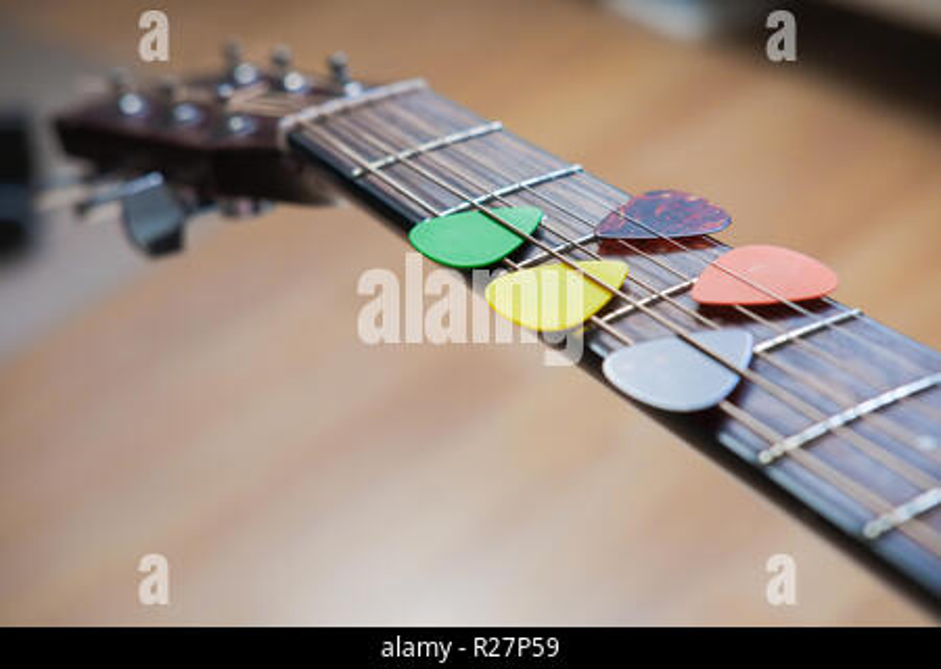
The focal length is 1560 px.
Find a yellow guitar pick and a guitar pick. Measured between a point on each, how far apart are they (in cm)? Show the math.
Yellow guitar pick: pixel (555, 293), depth ≈ 32.9 cm
Guitar pick: pixel (680, 371), depth ≈ 30.7 cm
Difference in the image plane ≈ 2.8 cm
Depth difference = 32.9 − 30.7 = 2.2 cm
Distance = √(difference in the image plane² + depth difference²) = √(2.8² + 2.2²) = 3.6 cm
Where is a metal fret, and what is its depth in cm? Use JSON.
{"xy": [429, 147], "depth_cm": 39.2}
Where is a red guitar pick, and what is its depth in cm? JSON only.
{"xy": [762, 277], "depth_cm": 33.0}
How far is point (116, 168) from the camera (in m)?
0.45
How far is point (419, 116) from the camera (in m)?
0.41
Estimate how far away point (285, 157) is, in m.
0.42
